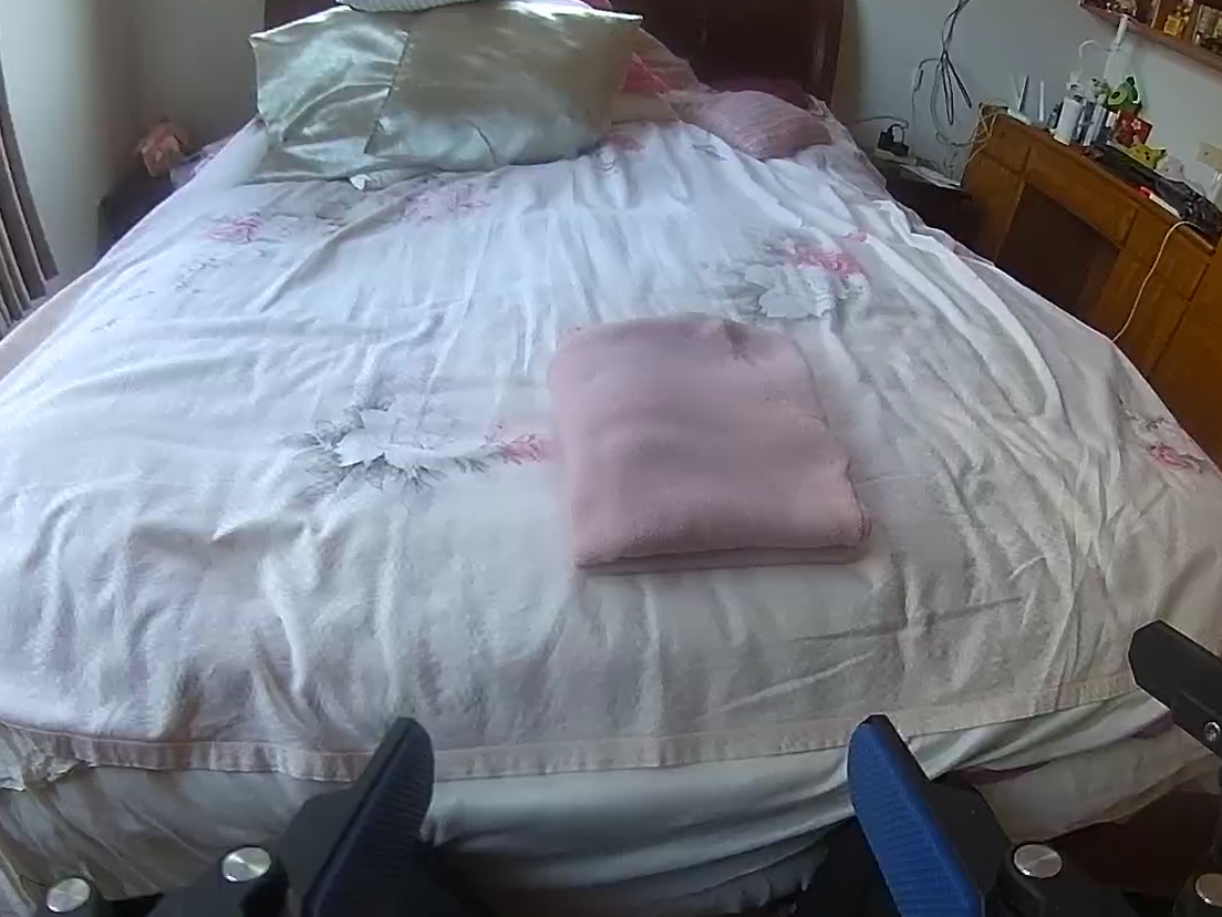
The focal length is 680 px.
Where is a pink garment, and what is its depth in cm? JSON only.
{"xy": [706, 443], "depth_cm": 50.8}
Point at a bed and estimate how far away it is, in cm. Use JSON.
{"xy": [197, 567], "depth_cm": 42.1}
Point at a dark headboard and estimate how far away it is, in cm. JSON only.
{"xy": [749, 12], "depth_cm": 163.8}
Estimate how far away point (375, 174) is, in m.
1.00
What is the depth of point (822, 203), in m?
1.10
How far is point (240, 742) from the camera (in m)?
0.39
